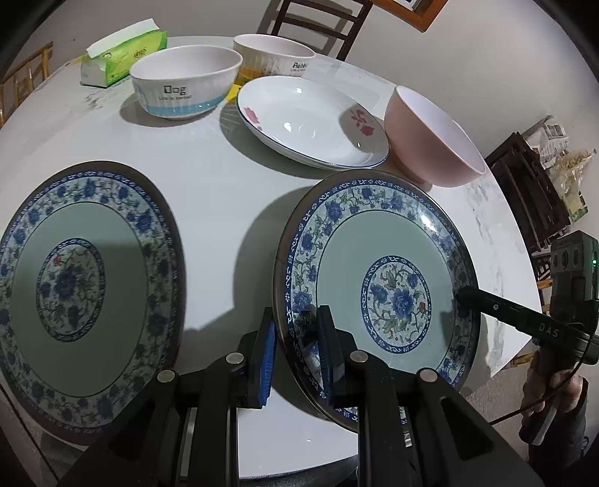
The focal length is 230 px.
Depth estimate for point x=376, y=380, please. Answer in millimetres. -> 64 mm
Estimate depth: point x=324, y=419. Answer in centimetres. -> 12.4 cm
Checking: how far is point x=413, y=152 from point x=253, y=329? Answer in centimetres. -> 22.5 cm
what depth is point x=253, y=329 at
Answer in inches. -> 5.3 in
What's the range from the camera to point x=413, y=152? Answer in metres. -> 0.204 m
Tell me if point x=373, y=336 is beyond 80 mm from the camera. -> yes
